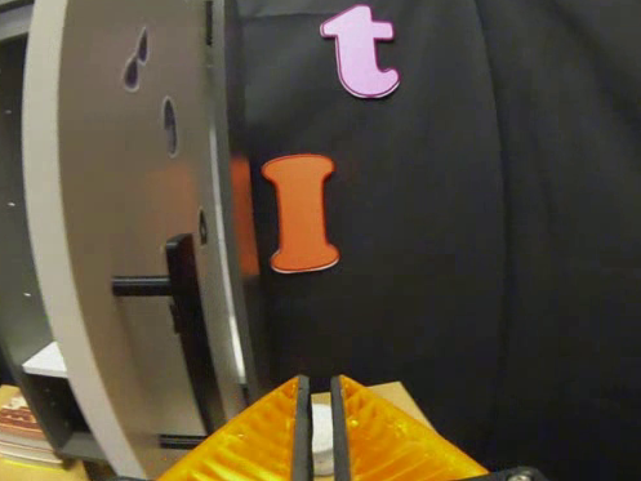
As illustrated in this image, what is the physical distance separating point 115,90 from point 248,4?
0.78m

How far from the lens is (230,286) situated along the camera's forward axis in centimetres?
44.9

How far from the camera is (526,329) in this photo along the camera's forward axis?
2.889ft

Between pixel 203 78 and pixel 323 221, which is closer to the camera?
pixel 203 78

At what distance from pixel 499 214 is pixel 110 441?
2.953 feet

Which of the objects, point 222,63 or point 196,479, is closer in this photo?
point 196,479

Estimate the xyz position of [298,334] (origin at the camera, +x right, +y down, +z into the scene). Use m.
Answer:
(-0.047, 0.234, 0.882)

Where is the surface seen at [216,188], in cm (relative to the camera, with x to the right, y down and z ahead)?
(-10.9, -6.0, 42.0)

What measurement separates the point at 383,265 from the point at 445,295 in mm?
170

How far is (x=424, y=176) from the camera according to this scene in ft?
2.73

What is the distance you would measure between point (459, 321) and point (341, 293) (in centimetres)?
29.3

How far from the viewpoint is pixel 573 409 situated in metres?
0.73

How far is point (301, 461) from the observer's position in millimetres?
92

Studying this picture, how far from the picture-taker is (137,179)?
168 mm

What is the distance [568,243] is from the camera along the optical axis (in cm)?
74.2

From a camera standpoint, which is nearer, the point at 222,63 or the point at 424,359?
the point at 222,63

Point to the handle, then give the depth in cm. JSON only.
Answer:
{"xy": [169, 283], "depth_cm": 12.8}

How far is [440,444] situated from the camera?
95 mm
